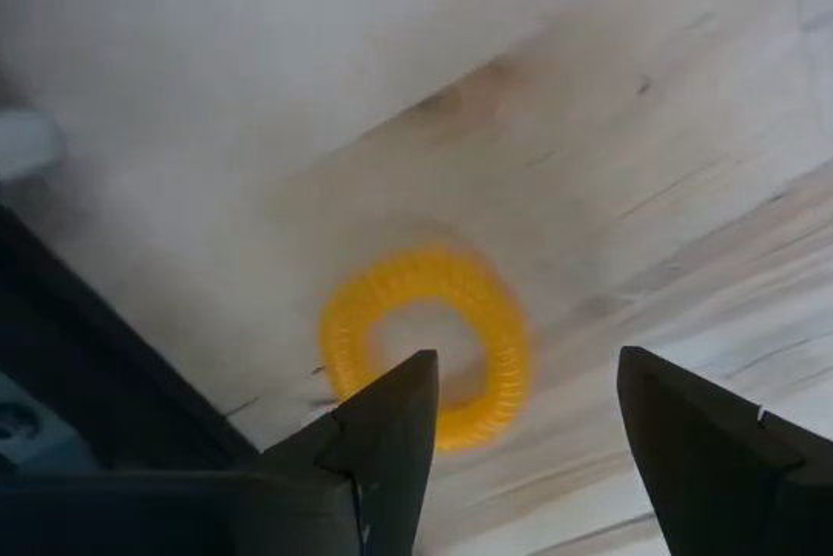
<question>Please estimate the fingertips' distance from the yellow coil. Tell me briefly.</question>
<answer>3.1 cm.</answer>
